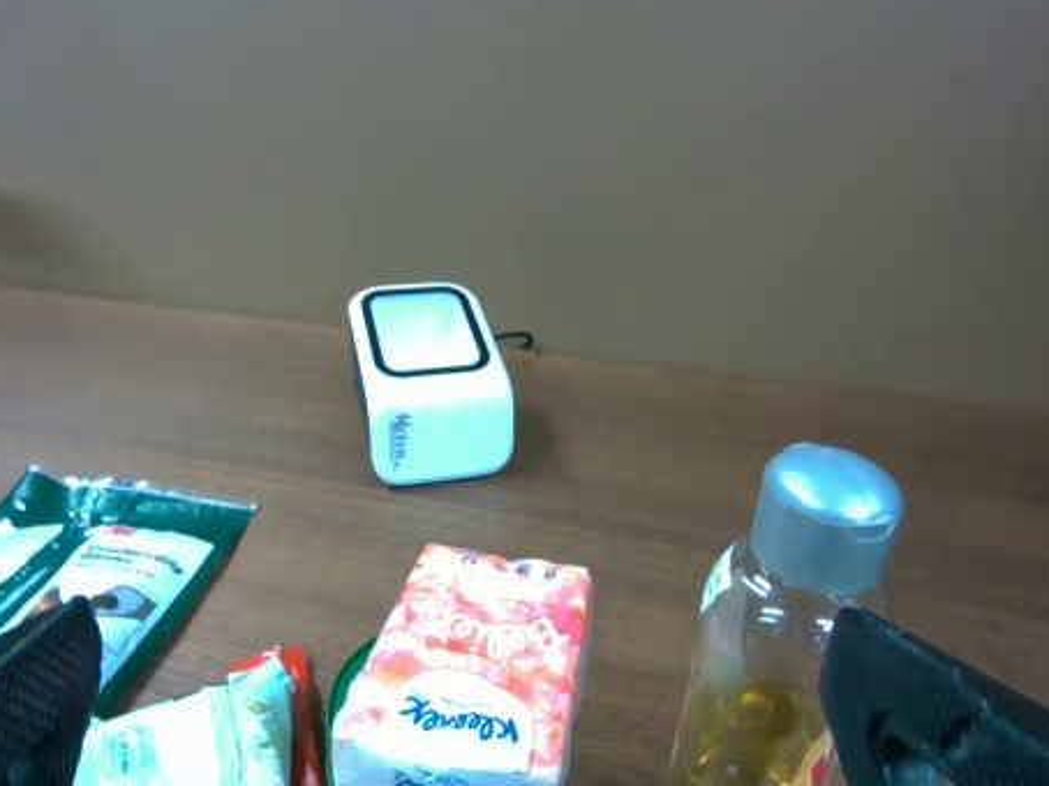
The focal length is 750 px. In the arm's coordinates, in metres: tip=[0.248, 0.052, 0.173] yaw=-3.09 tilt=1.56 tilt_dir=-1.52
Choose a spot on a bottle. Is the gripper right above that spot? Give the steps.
Bottle: at (800, 569)
Spot straight below the gripper: below the picture
Error right in the picture ≈ 0.081 m
Error up in the picture ≈ 0.070 m
Picture right, in the arm's axes = (cos(yaw), sin(yaw)) = (cos(-3.09), sin(-3.09)) = (-0.999, -0.052)
Picture up, in the arm's axes = (-sin(yaw), cos(yaw)) = (0.052, -0.999)
Move = error right × picture right + error up × picture up = 0.081 × (-0.999, -0.052) + 0.070 × (0.052, -0.999) = (-0.077, -0.074) m
New position = tip + move = (0.248, 0.052) + (-0.077, -0.074) = (0.171, -0.022) m
Distance to move = √((-0.077)² + (-0.074)²) = 0.107 m
Lined up (within 0.02 m)? 0.107 ≥ 0.02, so no
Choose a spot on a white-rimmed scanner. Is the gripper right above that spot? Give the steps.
White-rimmed scanner: at (430, 368)
Spot straight below the gripper: below the picture
Error right in the picture ≈ -0.019 m
Error up in the picture ≈ 0.341 m
Picture right, in the arm's axes = (cos(yaw), sin(yaw)) = (cos(-3.09), sin(-3.09)) = (-0.999, -0.052)
Picture up, in the arm's axes = (-sin(yaw), cos(yaw)) = (0.052, -0.999)
Move = error right × picture right + error up × picture up = -0.019 × (-0.999, -0.052) + 0.341 × (0.052, -0.999) = (0.037, -0.340) m
New position = tip + move = (0.248, 0.052) + (0.037, -0.340) = (0.285, -0.288) m
Distance to move = √(0.037² + (-0.340)²) = 0.342 m
Lined up (within 0.02 m)? 0.342 ≥ 0.02, so no
